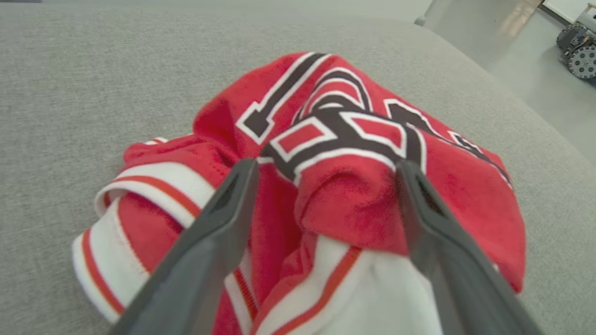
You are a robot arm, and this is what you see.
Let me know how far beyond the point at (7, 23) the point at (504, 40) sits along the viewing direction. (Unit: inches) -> The point at (504, 40) sits 74.6 inches further back.
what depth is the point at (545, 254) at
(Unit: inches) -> Estimated at 10.7 inches.
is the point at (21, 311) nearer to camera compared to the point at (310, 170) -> No.
